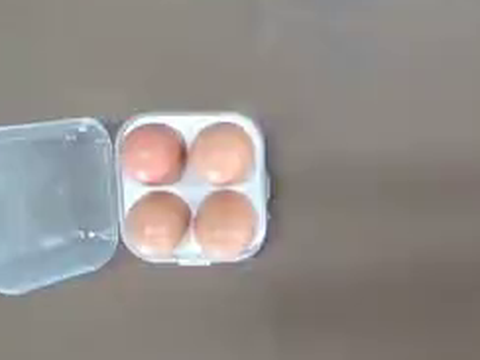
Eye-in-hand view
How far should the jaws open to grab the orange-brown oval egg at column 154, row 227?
~4.5 cm

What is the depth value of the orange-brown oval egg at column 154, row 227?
~50.0 cm

